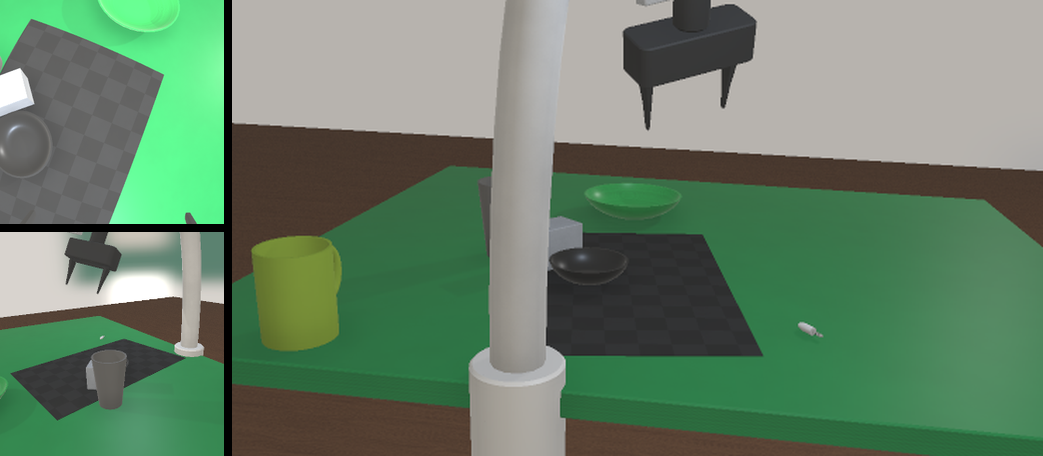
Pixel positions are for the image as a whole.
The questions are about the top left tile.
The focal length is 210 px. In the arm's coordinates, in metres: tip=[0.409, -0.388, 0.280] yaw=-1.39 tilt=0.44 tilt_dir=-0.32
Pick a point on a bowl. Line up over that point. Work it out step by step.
Bowl: at (21, 144)
Where the gripper would land: (88, 171)
Offset right in the image ~ -0.111 m
Offset up in the image ~ 0.043 m
Image right, in the arm's axes = (cos(yaw), sin(yaw)) = (cos(-1.39), sin(-1.39)) = (0.180, -0.984)
Image up, in the arm's axes = (-sin(yaw), cos(yaw)) = (0.984, 0.180)
Move = offset right * image right + offset up * image up = -0.111 * (0.180, -0.984) + 0.043 * (0.984, 0.180) = (0.022, 0.117) m
Target = tip + move = (0.409, -0.388) + (0.022, 0.117) = (0.431, -0.271) m
Length of the move = sqrt(0.022**2 + 0.117**2) = 0.119 m
Lined up before the move (within 0.02 m)? 0.119 >= 0.02, so no
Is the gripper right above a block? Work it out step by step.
Block: at (4, 94)
Where the gripper would land: (88, 171)
Offset right in the image ~ -0.126 m
Offset up in the image ~ 0.112 m
Image right, in the arm's axes = (cos(yaw), sin(yaw)) = (cos(-1.39), sin(-1.39)) = (0.180, -0.984)
Image up, in the arm's axes = (-sin(yaw), cos(yaw)) = (0.984, 0.180)
Move = offset right * image right + offset up * image up = -0.126 * (0.180, -0.984) + 0.112 * (0.984, 0.180) = (0.088, 0.144) m
Target = tip + move = (0.409, -0.388) + (0.088, 0.144) = (0.497, -0.244) m
Length of the move = sqrt(0.088**2 + 0.144**2) = 0.169 m
Lined up (within 0.02 m)? 0.169 >= 0.02, so no
